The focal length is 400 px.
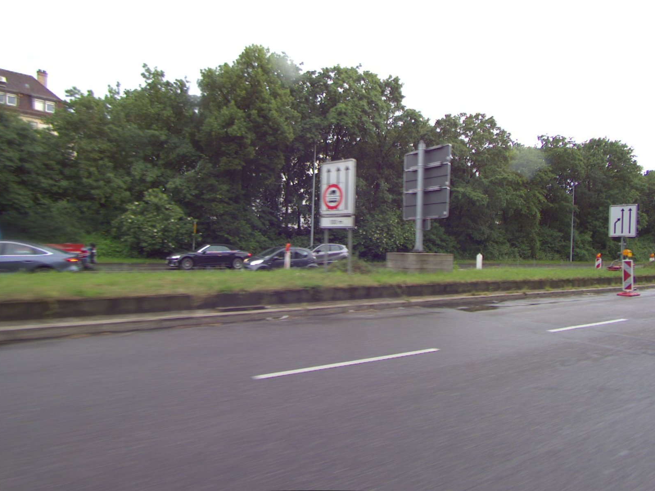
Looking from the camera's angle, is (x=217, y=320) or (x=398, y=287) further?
(x=398, y=287)

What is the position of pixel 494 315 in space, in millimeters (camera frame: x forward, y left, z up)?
(9099, -3727, -1515)

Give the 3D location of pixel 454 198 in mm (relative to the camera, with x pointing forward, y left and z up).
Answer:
(40509, -12615, 4496)

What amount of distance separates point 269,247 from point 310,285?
916 inches

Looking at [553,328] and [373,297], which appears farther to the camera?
[373,297]

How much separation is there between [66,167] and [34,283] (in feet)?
77.8

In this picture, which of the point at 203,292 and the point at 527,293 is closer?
the point at 203,292

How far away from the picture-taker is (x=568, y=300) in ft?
40.0

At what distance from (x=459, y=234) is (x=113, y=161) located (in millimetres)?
33042

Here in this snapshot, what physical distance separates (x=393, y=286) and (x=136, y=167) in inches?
927

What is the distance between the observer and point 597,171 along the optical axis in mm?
51290

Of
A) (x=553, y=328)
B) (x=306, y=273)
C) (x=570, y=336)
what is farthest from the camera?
(x=306, y=273)

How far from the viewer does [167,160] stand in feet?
104

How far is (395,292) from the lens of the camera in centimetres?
1114

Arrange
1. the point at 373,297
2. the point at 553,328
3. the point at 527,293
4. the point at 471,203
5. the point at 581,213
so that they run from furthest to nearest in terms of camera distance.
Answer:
the point at 581,213 → the point at 471,203 → the point at 527,293 → the point at 373,297 → the point at 553,328

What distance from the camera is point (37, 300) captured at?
6.95 m

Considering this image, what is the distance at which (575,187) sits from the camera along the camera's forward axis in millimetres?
51276

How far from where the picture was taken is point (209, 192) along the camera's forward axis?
2824 centimetres

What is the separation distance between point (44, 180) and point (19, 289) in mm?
22452

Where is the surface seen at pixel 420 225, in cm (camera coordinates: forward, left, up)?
(1486, -340, 71)

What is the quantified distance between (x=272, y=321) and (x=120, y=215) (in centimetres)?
2246

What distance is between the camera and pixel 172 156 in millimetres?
29948

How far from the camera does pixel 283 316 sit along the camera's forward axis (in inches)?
341
